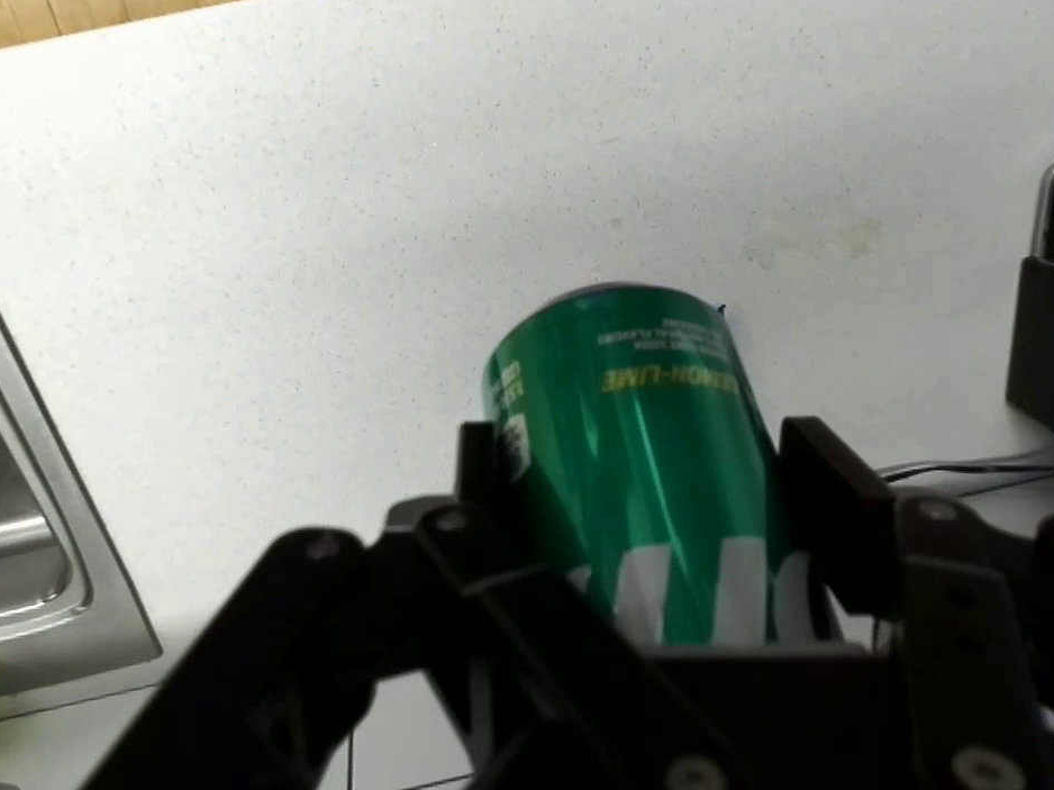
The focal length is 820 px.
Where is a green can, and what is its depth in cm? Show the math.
Pixel: (635, 443)
Endpoints: (522, 519), (770, 442)
Span in pixels = √((770 − 522)² + (519 − 442)²) = 260 px
Actual span ≈ 4.8 cm
Depth = focal length × actual span / span in pixels = 820 × 4.8 / 260 = 15.1 cm
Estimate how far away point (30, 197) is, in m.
0.656
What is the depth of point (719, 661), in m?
0.094
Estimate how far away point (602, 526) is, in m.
0.135
